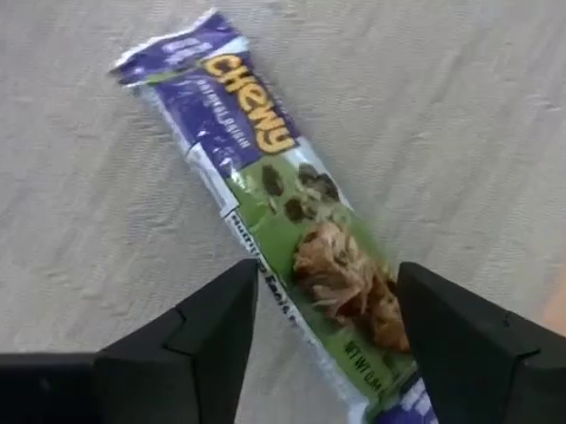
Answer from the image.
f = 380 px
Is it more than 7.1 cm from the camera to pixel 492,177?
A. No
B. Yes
B
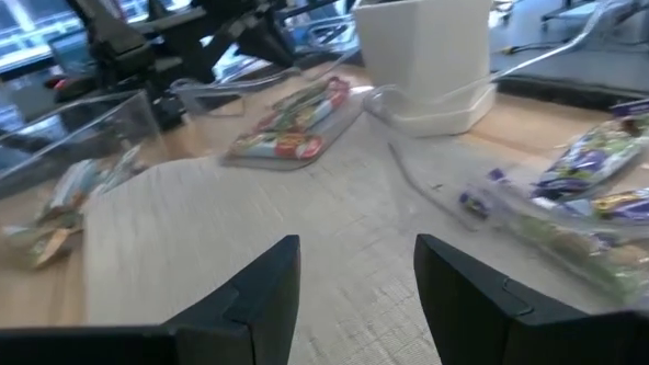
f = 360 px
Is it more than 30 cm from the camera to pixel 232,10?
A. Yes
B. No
A
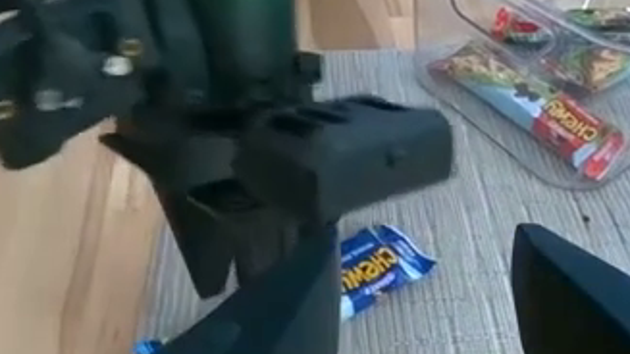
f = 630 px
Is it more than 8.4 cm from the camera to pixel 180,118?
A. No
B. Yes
B
